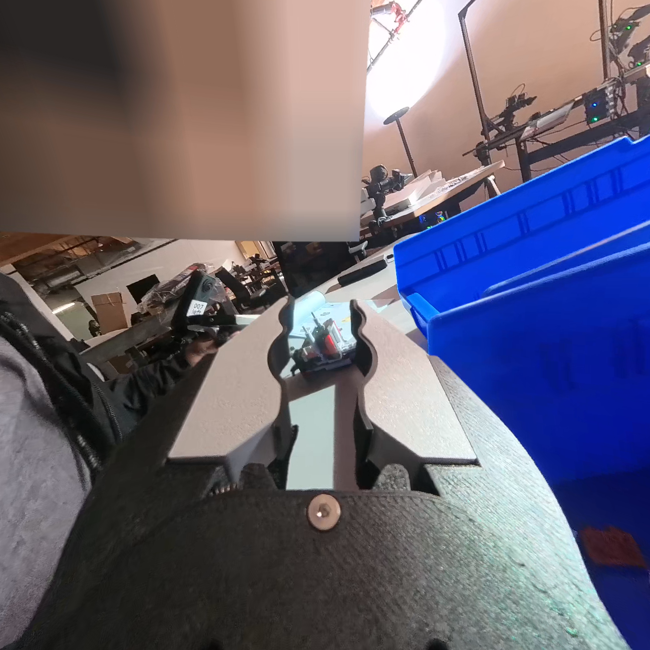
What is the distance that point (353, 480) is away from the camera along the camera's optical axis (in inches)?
7.53

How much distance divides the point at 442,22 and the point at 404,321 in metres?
4.71

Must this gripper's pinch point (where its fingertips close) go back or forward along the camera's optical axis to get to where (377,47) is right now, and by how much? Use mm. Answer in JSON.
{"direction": "forward", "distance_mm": 3784}

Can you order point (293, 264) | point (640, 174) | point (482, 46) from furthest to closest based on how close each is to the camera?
point (482, 46)
point (293, 264)
point (640, 174)

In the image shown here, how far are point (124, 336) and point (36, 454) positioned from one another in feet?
6.17

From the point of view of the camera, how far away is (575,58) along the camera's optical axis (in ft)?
8.08

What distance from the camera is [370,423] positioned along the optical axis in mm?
72

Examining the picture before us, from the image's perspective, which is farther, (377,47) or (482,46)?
(377,47)

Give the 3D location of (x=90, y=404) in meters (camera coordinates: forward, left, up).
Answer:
(0.266, 0.229, -0.077)

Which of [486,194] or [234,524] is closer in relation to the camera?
[234,524]

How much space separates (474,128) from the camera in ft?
11.37

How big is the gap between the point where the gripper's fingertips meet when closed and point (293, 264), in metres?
1.61

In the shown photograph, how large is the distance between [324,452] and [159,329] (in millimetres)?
1902

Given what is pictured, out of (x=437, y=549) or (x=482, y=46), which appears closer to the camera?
(x=437, y=549)

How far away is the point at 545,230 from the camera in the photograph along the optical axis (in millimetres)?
299

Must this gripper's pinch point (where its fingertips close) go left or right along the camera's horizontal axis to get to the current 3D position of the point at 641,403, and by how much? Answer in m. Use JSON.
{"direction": "right", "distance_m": 0.134}

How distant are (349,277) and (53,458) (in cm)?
59.3

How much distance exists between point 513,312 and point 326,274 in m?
1.58

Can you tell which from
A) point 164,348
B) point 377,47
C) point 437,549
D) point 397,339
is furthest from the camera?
point 377,47

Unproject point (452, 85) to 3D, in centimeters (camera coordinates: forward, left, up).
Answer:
(343.1, -160.4, 301.4)

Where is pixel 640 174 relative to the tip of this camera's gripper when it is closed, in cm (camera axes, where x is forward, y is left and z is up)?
(12.4, -32.2, 13.8)

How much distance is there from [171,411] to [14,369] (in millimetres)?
237

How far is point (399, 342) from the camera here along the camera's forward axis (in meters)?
0.10

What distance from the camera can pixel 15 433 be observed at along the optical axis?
18.2 centimetres

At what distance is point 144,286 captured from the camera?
384.2cm

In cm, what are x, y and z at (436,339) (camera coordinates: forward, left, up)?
(12.4, -5.1, -0.6)

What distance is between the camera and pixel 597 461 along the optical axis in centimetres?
12.7
